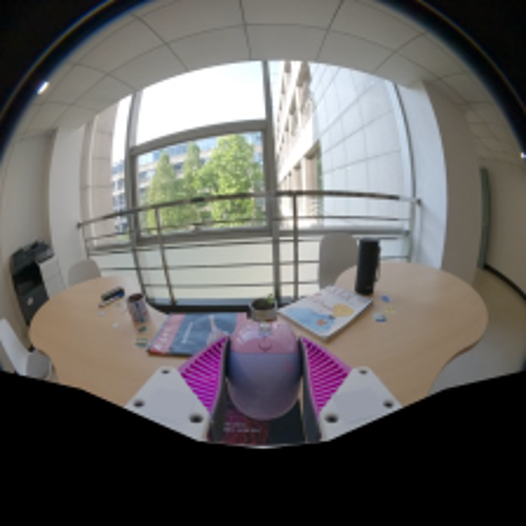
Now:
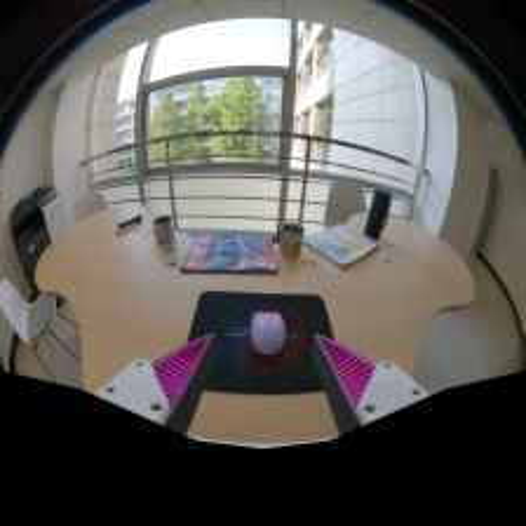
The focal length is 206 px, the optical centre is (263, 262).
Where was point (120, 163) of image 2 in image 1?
[118, 228]
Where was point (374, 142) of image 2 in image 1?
[363, 184]
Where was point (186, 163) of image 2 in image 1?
[177, 231]
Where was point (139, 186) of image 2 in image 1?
[134, 254]
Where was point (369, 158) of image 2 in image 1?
[362, 203]
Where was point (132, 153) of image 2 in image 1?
[125, 220]
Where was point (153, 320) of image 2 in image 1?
[118, 398]
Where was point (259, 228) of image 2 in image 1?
[255, 295]
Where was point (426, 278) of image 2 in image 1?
[430, 327]
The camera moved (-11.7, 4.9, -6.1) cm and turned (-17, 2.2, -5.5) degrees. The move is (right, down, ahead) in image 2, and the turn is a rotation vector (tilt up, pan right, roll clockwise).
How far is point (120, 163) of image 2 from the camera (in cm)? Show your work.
Match in image 1: (118, 228)
Lens distortion: too large to triangulate
Depth by eye ≈ 171.0 cm
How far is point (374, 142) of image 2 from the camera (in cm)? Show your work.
Match in image 1: (363, 184)
Lens distortion: too large to triangulate
Depth by eye ≈ 240.8 cm
